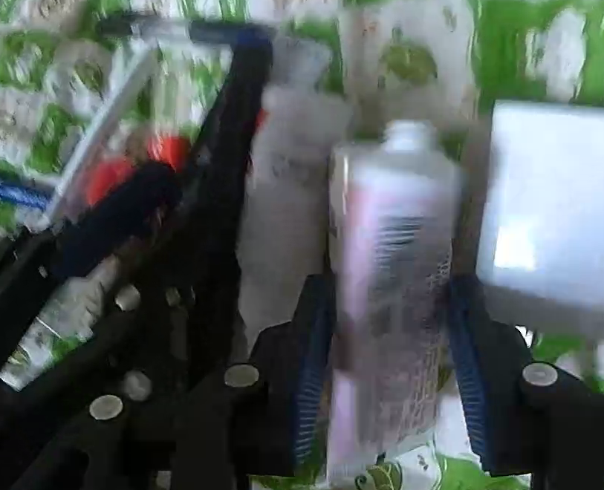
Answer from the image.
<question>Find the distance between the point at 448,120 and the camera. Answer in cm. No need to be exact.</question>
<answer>13 cm from the camera.</answer>
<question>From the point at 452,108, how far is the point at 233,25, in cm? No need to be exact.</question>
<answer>roughly 10 cm</answer>
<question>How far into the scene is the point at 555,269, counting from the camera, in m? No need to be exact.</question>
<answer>Estimated at 0.10 m.</answer>
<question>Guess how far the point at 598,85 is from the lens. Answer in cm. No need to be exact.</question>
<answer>Close to 10 cm.</answer>
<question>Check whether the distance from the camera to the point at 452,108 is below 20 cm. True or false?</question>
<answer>True</answer>
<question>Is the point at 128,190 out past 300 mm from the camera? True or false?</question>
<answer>False</answer>
